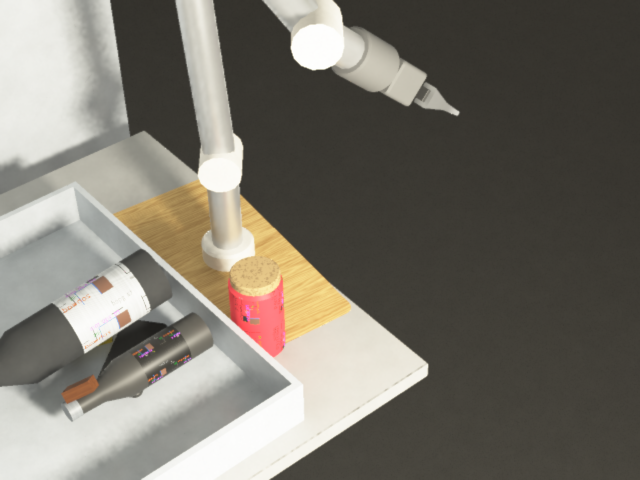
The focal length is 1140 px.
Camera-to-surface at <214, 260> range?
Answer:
1.83 m
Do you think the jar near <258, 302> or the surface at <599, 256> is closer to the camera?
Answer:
the jar near <258, 302>
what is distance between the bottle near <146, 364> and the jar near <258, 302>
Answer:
0.18 m
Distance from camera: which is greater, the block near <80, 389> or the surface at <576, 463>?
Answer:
the surface at <576, 463>
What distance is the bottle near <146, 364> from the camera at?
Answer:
1.61 m
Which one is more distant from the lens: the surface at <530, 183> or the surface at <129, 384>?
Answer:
the surface at <530, 183>
